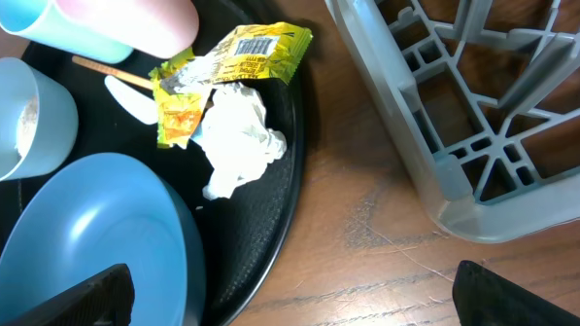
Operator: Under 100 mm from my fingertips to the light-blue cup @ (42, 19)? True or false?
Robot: False.
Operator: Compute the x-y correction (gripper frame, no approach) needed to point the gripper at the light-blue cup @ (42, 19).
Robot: Left by 180 mm / up by 78 mm.
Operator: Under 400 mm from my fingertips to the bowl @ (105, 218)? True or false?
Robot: True.
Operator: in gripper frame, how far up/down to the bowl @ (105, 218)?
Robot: Down by 81 mm.
